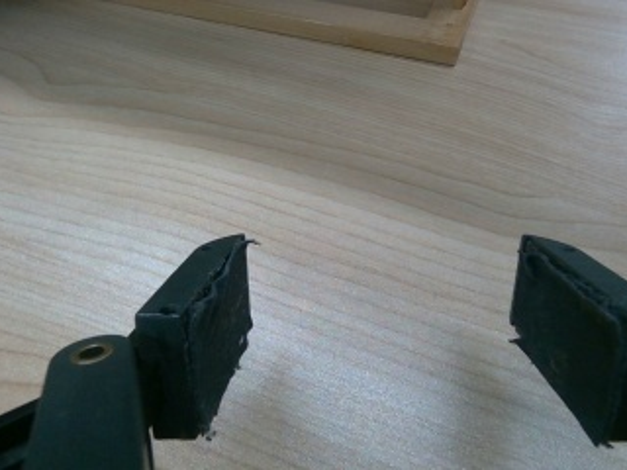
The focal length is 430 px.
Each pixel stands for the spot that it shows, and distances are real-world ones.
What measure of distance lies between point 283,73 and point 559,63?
12.8cm

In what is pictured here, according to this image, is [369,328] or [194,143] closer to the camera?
[369,328]

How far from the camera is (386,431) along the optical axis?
0.106 metres

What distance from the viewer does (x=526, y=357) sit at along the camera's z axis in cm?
11.4

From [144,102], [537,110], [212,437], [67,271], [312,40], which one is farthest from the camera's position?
[312,40]

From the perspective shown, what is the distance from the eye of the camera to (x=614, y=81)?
0.178 m

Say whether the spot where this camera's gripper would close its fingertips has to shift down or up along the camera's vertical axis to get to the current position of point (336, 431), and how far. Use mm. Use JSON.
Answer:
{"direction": "down", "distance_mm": 43}

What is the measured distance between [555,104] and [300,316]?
0.459 feet

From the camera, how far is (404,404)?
0.109 metres

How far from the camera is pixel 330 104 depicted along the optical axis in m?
0.183

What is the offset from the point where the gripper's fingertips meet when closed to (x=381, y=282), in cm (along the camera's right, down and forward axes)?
(0.4, 0.8, 2.0)

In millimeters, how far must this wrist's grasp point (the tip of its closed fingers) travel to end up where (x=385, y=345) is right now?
26

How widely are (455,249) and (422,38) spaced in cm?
11.1

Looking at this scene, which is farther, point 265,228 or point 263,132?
point 263,132

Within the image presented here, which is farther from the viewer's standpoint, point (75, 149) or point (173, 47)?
point (173, 47)

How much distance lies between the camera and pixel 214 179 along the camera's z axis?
6.38 inches

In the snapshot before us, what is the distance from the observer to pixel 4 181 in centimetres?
16.9

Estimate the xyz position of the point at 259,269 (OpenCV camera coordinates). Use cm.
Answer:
(-1.7, 1.1, 13.8)

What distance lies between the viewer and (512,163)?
155 mm

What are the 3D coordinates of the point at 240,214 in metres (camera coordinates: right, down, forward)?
(-0.025, -0.007, 0.151)

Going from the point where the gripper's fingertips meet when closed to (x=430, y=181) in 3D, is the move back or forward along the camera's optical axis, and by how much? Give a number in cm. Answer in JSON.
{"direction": "forward", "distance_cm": 4.2}

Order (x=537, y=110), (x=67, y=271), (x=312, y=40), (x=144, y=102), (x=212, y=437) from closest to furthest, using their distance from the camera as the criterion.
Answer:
1. (x=212, y=437)
2. (x=67, y=271)
3. (x=537, y=110)
4. (x=144, y=102)
5. (x=312, y=40)

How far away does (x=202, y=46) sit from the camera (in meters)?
0.215

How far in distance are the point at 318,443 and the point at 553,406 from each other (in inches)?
2.41

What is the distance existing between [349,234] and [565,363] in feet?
0.263

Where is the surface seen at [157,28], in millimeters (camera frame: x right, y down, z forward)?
(-81, -108, 228)
